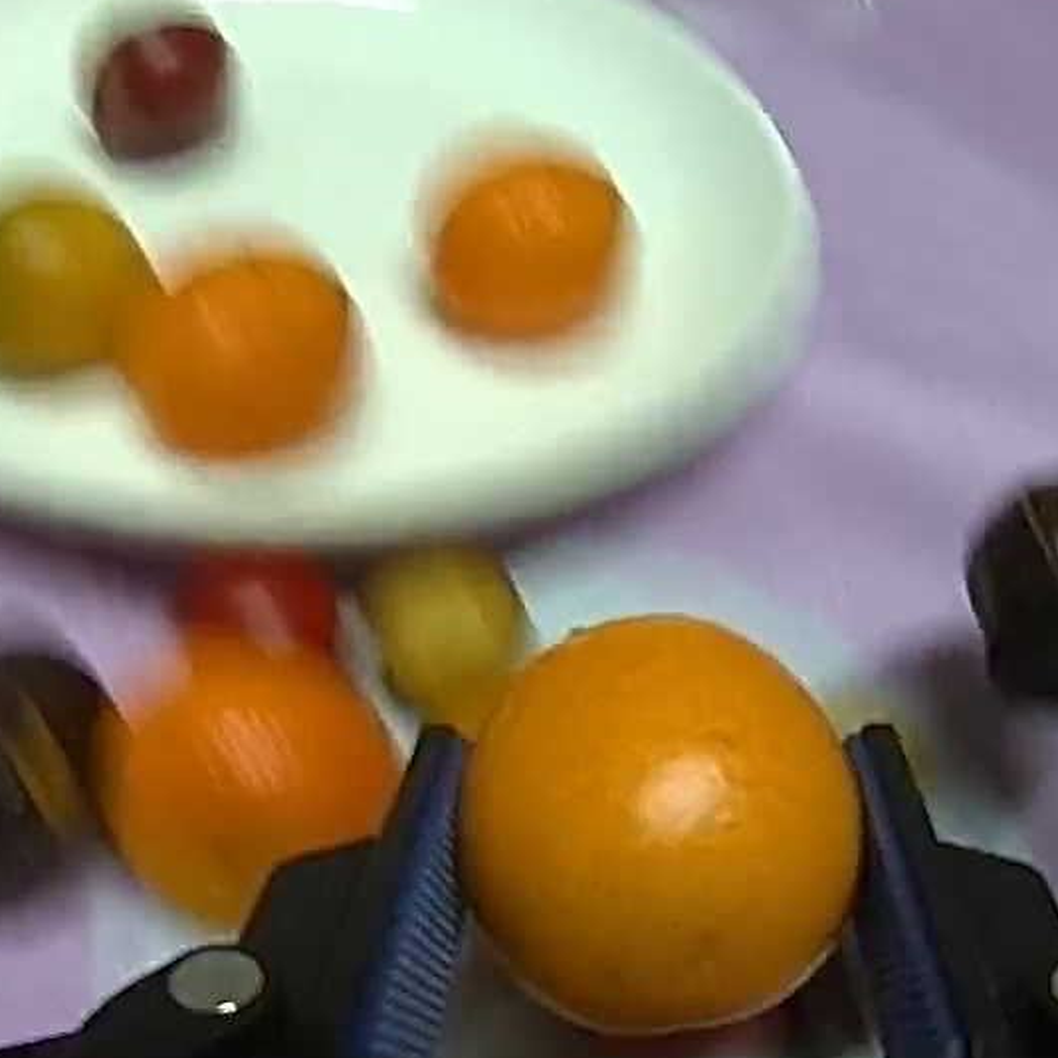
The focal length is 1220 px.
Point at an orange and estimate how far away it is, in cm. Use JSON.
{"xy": [656, 835], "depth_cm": 9.3}
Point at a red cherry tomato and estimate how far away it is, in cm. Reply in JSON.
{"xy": [282, 603], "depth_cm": 18.1}
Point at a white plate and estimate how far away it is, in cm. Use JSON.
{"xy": [393, 48], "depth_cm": 34.6}
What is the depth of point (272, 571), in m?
0.183
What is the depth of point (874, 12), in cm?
45.9
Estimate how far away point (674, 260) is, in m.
0.298
